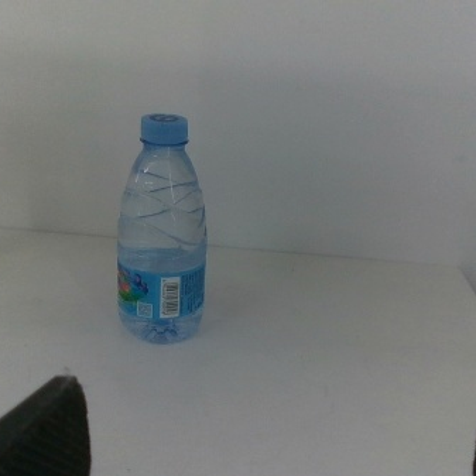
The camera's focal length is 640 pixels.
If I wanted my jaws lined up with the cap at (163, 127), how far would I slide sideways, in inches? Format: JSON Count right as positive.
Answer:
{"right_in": -2.6}
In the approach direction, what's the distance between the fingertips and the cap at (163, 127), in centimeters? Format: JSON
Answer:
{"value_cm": 32.5}
